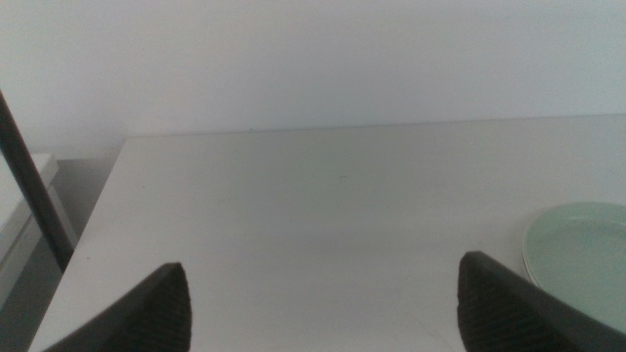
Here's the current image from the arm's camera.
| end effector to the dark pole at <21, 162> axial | 10 in. |
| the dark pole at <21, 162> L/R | Left. |
